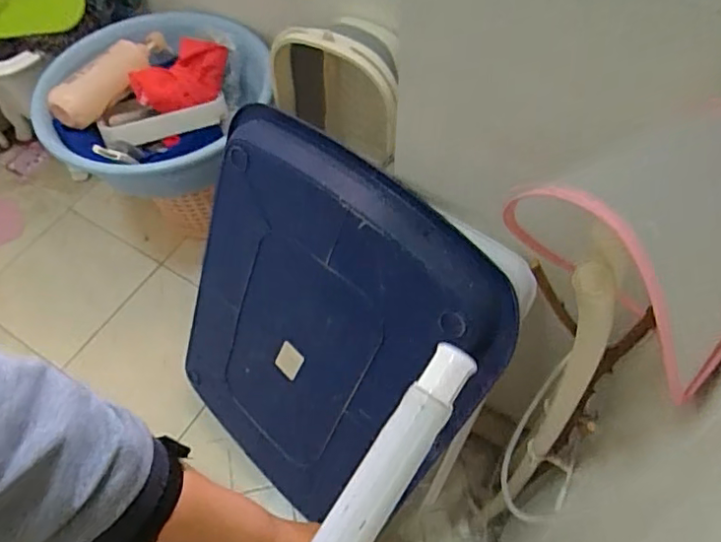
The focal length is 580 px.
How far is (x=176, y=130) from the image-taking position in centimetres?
122.0

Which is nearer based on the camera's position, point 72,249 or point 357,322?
point 357,322

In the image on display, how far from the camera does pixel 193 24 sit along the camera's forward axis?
1401 mm

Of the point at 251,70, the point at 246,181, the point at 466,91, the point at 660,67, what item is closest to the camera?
the point at 660,67

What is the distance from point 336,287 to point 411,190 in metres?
0.173

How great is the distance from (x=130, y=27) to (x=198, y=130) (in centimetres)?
45.3

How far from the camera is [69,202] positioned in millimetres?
1668

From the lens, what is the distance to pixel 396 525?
3.557 feet

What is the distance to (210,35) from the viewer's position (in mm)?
1347

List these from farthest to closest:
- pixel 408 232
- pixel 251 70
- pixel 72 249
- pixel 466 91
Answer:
1. pixel 72 249
2. pixel 251 70
3. pixel 408 232
4. pixel 466 91

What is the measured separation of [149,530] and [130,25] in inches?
56.60

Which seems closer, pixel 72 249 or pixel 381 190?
pixel 381 190

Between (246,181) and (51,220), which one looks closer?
(246,181)

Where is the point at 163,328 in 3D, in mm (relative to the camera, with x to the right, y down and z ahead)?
(-494, 144, 1456)

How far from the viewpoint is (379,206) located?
731 mm

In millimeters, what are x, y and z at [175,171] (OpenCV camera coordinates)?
(-337, -180, 1049)

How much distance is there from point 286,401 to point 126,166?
519mm

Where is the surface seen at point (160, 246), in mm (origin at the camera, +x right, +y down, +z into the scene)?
(-534, -65, 1539)

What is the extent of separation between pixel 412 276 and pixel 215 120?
0.727 m

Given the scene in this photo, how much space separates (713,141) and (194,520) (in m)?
0.463

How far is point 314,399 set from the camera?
2.991 feet

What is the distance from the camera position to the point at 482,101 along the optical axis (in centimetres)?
62.7

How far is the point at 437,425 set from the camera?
28.1 centimetres
